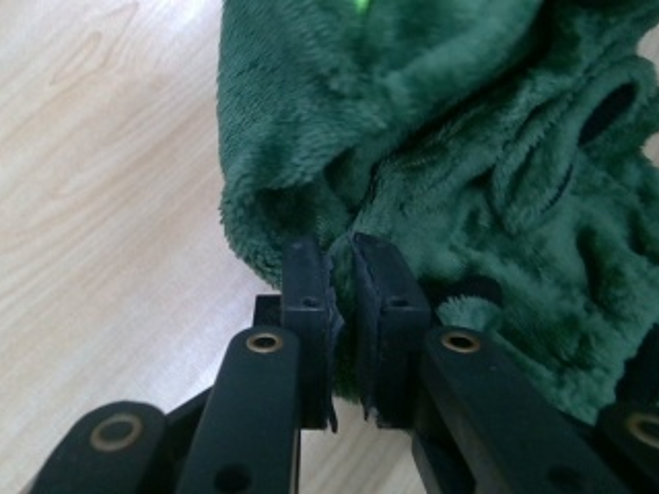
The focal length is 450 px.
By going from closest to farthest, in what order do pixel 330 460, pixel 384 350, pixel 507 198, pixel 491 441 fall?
pixel 491 441 < pixel 384 350 < pixel 507 198 < pixel 330 460

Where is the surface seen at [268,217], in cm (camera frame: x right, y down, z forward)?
(-1.4, -0.7, 9.7)

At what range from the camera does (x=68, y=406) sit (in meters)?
0.161

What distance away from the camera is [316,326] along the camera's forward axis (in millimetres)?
78

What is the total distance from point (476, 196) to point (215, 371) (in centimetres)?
11.1

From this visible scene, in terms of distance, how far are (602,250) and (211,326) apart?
13.9 centimetres

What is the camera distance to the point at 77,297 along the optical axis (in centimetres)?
17.4

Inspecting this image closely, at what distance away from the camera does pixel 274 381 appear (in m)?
0.063

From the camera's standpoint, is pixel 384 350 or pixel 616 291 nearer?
pixel 384 350

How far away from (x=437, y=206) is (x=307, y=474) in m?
0.104

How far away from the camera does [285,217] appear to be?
100 millimetres

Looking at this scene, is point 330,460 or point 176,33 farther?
point 176,33

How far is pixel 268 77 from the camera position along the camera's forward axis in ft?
0.309

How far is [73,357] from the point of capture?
0.167m

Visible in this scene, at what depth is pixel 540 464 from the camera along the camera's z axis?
50mm

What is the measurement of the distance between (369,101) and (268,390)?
2.45 inches

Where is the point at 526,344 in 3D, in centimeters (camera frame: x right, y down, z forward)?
(5.9, 3.0, 14.0)
